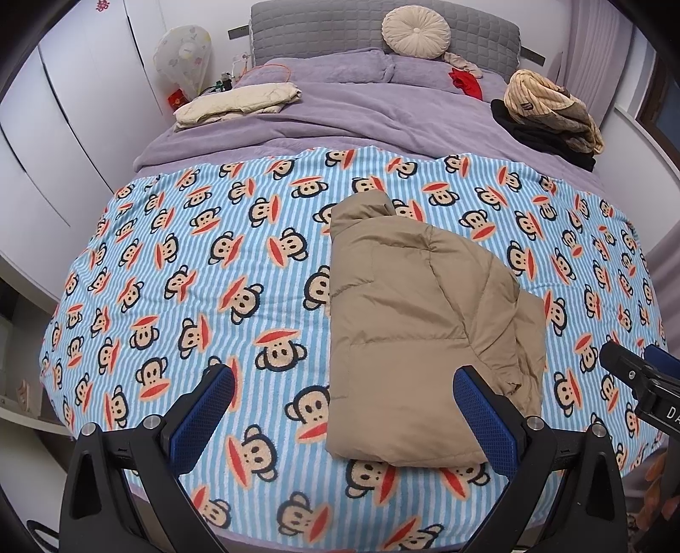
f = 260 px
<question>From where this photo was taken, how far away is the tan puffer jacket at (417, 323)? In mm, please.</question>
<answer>Around 282 millimetres.</answer>
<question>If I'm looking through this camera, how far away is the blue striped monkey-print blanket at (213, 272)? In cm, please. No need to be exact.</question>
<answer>Around 44 centimetres.</answer>
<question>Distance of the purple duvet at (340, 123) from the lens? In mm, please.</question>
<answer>Around 619 millimetres.</answer>
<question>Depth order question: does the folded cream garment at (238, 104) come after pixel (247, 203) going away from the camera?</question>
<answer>Yes.</answer>
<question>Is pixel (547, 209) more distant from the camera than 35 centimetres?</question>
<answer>Yes.</answer>
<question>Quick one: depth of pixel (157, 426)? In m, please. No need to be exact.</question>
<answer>Around 0.06 metres.</answer>
